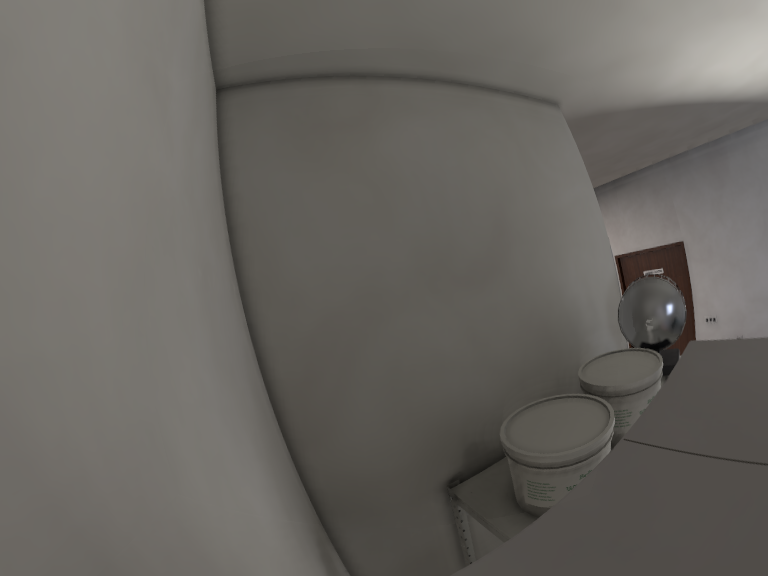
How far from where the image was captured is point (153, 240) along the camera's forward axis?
0.462 ft

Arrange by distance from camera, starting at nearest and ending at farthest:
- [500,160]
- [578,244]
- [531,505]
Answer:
[531,505] < [500,160] < [578,244]

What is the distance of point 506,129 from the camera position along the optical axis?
2.629 ft

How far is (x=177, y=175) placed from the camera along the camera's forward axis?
207mm

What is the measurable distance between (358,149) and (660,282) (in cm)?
95.3

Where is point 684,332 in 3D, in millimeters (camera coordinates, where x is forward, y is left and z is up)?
(2113, -3222, -477)

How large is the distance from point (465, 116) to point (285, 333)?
0.73 m

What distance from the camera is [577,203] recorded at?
0.88 meters

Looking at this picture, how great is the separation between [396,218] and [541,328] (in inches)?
19.37

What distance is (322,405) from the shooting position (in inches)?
21.66

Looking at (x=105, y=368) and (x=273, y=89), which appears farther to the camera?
(x=273, y=89)

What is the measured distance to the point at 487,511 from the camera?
1.563 ft

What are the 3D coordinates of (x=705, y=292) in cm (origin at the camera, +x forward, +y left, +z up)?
(181.1, -318.3, -4.5)

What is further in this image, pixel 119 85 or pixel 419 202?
pixel 419 202

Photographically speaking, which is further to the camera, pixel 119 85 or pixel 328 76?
pixel 328 76

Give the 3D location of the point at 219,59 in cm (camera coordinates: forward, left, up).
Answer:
(44.7, 34.4, 47.8)

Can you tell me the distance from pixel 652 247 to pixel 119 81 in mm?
3764

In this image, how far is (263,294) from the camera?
0.54 meters

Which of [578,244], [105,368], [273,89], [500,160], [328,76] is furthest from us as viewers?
[578,244]

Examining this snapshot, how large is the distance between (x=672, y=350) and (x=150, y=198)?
128.5 cm

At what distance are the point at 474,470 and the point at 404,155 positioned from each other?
78.5 centimetres

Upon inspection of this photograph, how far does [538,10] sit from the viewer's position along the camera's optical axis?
17.64 inches

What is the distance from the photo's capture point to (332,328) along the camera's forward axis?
1.882ft
